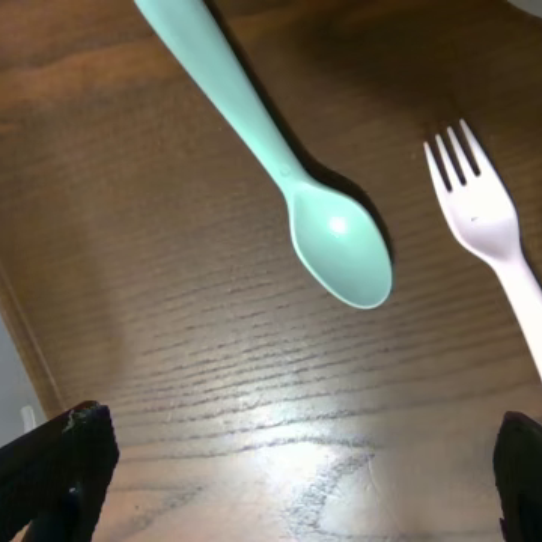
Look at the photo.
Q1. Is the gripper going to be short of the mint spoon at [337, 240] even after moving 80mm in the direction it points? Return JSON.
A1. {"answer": true}

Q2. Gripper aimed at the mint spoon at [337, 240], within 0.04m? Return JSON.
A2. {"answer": true}

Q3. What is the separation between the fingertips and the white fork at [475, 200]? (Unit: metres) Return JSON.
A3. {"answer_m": 0.136}

